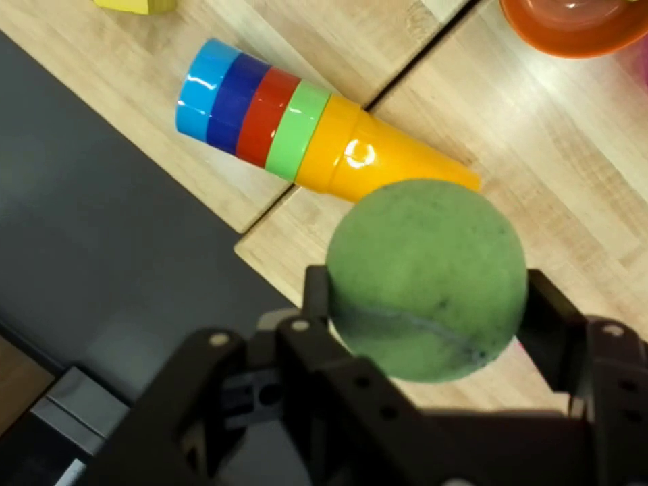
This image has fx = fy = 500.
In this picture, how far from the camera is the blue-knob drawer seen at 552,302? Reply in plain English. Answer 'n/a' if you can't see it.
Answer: n/a
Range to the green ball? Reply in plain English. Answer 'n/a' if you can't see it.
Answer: The camera depth at the green ball is 0.141 meters.
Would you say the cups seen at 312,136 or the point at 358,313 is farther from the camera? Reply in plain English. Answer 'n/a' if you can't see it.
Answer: Between the cups seen at 312,136 and the point at 358,313, the greater distance from the camera belongs to the cups seen at 312,136.
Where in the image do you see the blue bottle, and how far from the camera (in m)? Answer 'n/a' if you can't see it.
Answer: n/a
